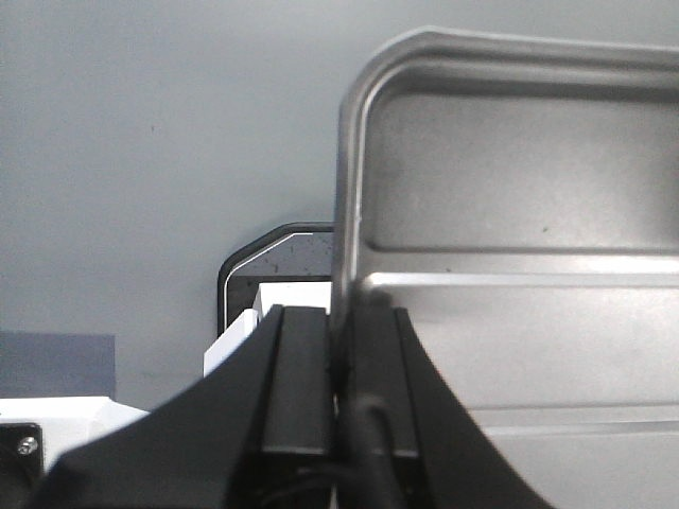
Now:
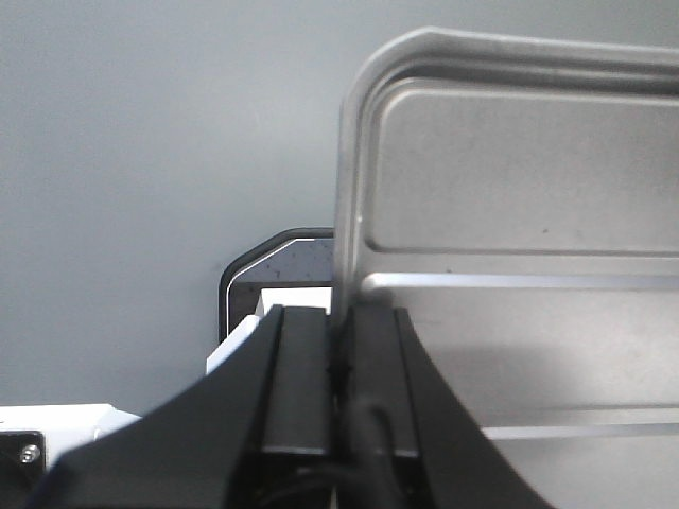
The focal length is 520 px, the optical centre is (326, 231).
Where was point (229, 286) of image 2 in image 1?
[227, 280]
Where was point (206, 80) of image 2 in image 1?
[206, 74]
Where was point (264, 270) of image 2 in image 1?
[262, 264]
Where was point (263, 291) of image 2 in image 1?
[261, 285]
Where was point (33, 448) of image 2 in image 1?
[31, 440]
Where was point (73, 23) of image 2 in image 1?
[73, 15]
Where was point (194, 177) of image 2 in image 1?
[193, 171]
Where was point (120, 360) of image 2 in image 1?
[117, 352]
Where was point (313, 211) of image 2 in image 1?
[311, 207]
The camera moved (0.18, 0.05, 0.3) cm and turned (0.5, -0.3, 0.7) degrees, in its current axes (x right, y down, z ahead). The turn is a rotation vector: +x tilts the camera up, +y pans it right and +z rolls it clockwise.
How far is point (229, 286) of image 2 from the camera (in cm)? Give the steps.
Match in image 1: (227, 280)
Lens distortion: small
With the camera's turn undone = (227, 280) rotated by (-0.5, 0.3, -0.7) degrees = (230, 286)
Disparity in x = 230 − 229 = 1 px, too small to triangulate
Depth ≈ 79.3 cm
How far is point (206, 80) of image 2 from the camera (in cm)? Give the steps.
Match in image 1: (206, 74)
Lens distortion: small
With the camera's turn undone = (206, 74) rotated by (-0.5, 0.3, -0.7) degrees = (207, 81)
Disparity in x = 207 − 206 = 1 px, too small to triangulate
Depth ≈ 98.1 cm
